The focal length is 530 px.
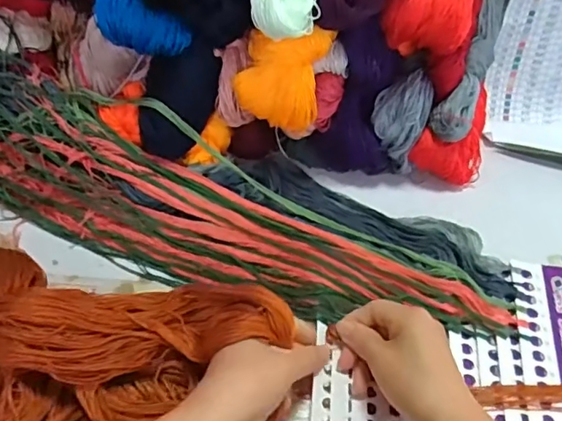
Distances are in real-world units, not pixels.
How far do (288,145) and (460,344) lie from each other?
0.884 feet

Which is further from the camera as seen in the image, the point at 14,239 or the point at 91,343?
the point at 14,239

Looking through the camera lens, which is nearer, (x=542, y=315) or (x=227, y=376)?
(x=227, y=376)

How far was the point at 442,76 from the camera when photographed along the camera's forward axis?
513 millimetres

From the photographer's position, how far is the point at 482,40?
55.2 centimetres

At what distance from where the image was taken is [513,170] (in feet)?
1.91

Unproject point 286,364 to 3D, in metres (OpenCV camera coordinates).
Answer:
(0.004, 0.107, 0.370)

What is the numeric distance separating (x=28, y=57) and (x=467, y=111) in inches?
17.81

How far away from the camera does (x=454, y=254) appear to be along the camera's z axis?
19.36 inches

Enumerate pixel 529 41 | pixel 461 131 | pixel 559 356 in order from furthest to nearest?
pixel 529 41
pixel 461 131
pixel 559 356

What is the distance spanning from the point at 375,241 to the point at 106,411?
0.872 ft

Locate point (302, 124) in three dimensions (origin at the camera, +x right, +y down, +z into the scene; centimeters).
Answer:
(2.0, -8.1, 50.0)

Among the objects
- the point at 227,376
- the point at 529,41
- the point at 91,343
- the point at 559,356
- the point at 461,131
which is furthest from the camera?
the point at 529,41

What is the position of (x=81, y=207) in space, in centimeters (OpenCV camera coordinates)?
(-19.3, -0.3, 52.4)

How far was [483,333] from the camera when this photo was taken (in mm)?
452

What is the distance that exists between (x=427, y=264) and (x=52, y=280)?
0.34 metres

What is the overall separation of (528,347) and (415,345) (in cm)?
14.0

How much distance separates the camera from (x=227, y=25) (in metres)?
0.47

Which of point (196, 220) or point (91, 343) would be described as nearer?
point (91, 343)

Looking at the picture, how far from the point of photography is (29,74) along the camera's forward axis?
0.55m

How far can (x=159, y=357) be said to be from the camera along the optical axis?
1.332 feet

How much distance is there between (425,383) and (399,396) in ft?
0.07

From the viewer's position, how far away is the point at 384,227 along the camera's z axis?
1.669ft
